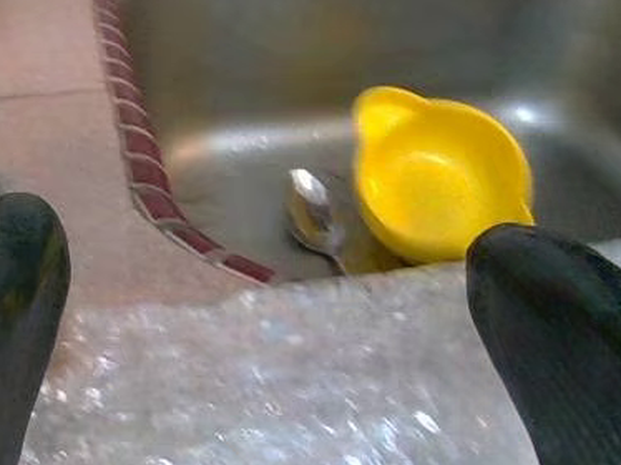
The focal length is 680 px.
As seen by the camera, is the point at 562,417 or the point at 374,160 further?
the point at 374,160

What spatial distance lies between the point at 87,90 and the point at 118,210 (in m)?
0.083

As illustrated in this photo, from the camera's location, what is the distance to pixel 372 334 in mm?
131

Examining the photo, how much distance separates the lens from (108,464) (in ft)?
0.341

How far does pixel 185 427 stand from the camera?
0.111 m

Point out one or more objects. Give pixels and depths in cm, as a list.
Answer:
- spoon (312, 210): 43.5 cm
- yellow bowl (440, 170): 42.4 cm

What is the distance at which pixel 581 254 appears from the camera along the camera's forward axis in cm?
9.1

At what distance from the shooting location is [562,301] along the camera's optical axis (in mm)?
85

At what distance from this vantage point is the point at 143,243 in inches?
7.94

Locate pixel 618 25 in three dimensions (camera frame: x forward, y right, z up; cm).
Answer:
(51.9, 22.5, 15.2)

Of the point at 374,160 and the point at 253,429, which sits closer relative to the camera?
the point at 253,429

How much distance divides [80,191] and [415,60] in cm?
35.4

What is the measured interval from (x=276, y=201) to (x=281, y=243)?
37 mm

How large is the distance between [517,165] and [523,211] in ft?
0.108

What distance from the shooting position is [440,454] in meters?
0.118

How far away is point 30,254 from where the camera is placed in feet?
0.280

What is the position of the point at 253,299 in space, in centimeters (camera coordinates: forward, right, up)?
(13.4, -1.2, -1.3)

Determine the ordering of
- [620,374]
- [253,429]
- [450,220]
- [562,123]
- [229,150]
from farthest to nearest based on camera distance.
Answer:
[562,123] → [229,150] → [450,220] → [253,429] → [620,374]
